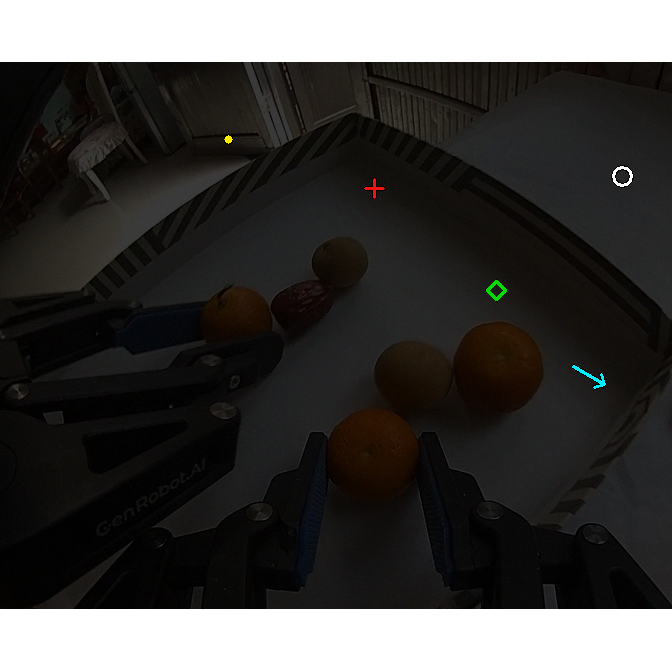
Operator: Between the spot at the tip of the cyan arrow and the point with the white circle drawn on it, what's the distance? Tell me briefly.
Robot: Best guess: 17.9 cm.
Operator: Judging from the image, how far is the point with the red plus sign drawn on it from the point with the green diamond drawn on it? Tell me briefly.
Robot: 10.0 cm
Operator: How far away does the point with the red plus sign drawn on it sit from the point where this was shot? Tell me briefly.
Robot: Around 20.1 cm.
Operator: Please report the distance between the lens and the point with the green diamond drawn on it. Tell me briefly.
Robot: I'd say 14.9 cm.
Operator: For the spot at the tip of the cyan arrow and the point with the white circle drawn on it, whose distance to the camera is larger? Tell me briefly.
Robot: The point with the white circle drawn on it is the more distant one.
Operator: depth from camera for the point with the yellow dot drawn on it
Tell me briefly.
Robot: Its depth is about 177.6 cm.
